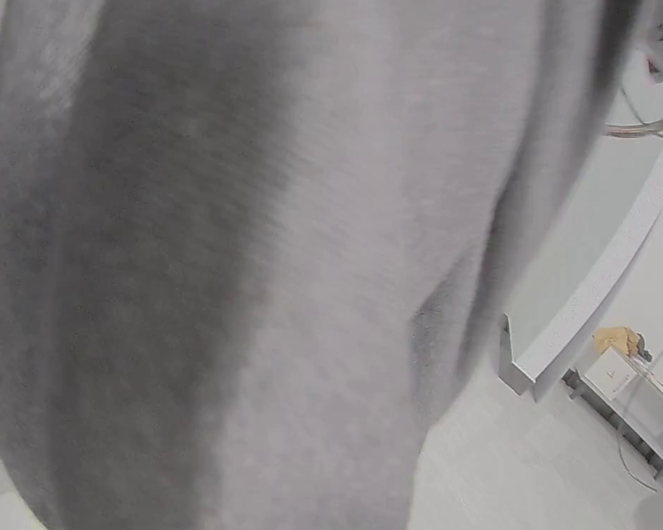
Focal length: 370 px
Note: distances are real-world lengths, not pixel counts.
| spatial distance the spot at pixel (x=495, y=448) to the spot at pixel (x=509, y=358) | 26.7 inches |
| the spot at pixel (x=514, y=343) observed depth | 71.3 inches |
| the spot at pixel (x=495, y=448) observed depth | 45.9 inches |
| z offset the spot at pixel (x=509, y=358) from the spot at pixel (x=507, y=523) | 34.7 inches |
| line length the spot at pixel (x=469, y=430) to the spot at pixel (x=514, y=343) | 31.5 inches |
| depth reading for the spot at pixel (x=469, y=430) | 45.9 inches |
